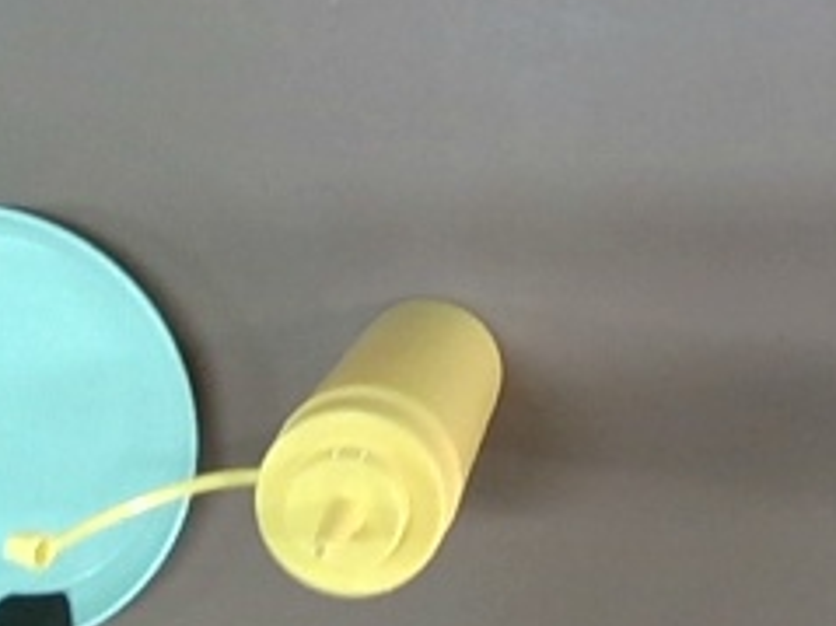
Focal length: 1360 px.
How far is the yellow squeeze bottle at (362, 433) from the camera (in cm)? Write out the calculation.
Actual span ≈ 5.9 cm
Edge pixels: (305, 401), (463, 491)
Apparent span = √((463 - 305)² + (491 - 401)²) = 182 px
Depth = focal length × actual span / apparent span = 1360 × 5.9 / 182 = 44.1 cm
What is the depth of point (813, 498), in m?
0.587
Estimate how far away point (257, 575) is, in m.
0.602
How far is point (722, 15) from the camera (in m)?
0.570
